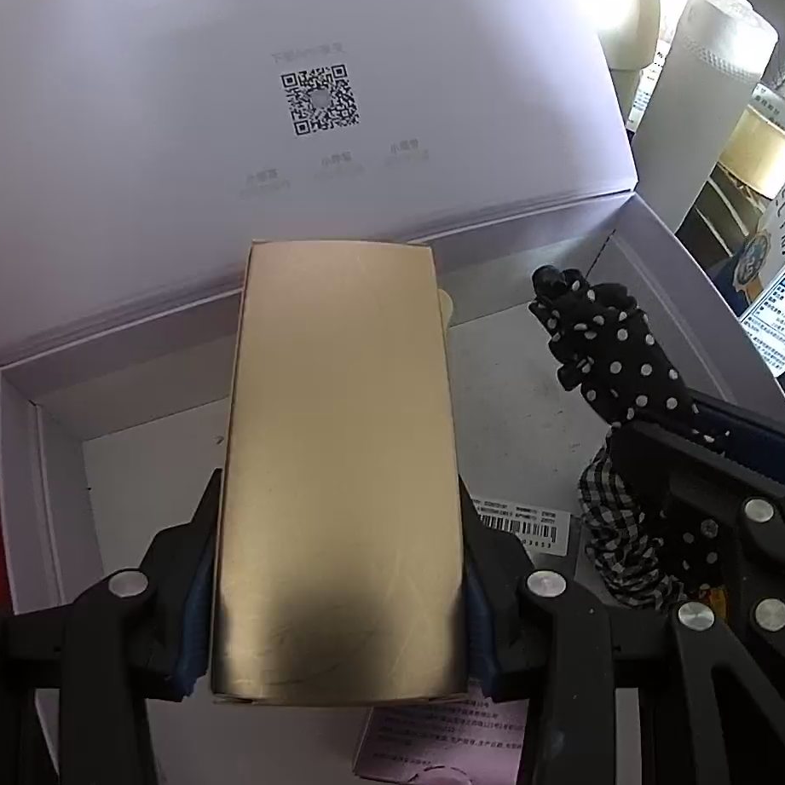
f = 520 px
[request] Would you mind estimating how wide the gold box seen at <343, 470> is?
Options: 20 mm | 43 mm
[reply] 43 mm
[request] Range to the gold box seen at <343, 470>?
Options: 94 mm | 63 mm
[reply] 94 mm
